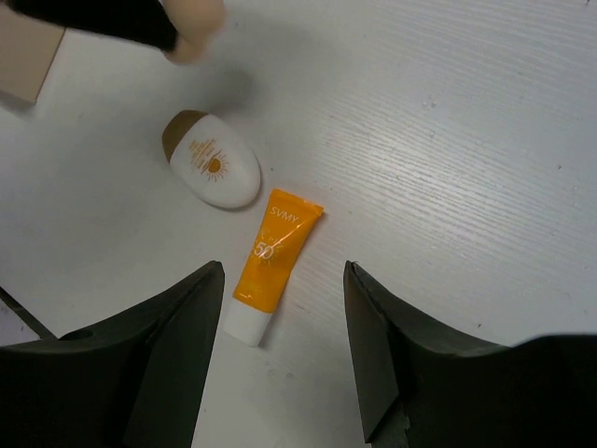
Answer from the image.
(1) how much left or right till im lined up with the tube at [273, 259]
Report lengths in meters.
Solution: Roughly 0.012m to the left for the tube at [273, 259].
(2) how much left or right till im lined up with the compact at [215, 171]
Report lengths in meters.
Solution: Roughly 0.061m to the left for the compact at [215, 171].
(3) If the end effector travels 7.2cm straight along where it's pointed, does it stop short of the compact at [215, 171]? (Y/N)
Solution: Y
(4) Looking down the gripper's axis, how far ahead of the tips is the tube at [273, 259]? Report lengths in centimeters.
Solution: 7.0cm ahead.
